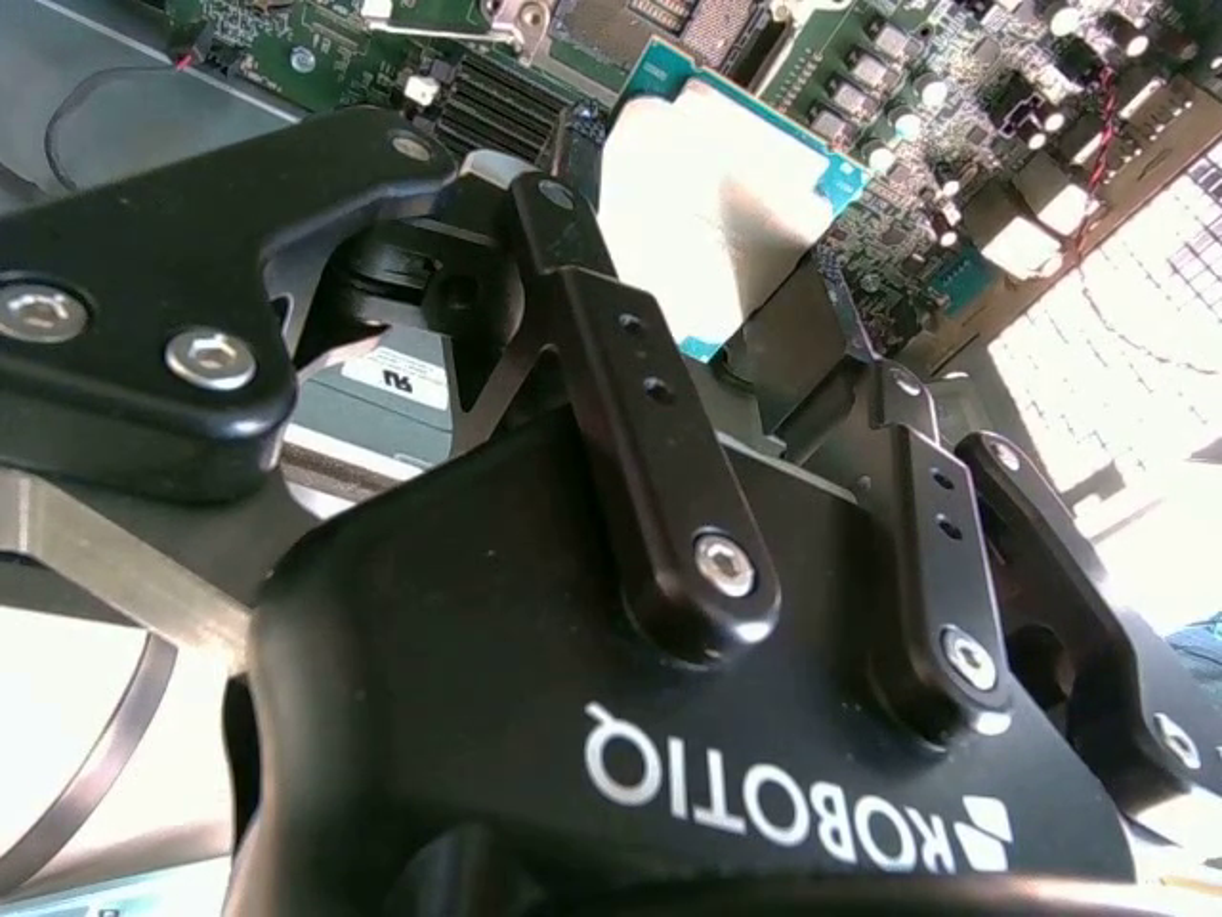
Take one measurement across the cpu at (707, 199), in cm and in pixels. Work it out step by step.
True size: about 4.2 cm
Endpoints: (614, 116), (789, 273)
Apparent size = sqrt((789 - 614)^2 + (273 - 116)^2) = 235 px
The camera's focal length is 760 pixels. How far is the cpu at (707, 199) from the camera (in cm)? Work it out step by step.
Depth = focal length * true size / apparent size = 760 * 4.2 / 235 = 13.6 cm
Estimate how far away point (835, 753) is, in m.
0.061
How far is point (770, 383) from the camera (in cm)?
13.4
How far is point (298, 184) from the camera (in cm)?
8.1
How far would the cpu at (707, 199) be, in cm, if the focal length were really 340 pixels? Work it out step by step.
Depth = focal length * true size / apparent size = 340 * 4.2 / 235 = 6.1 cm
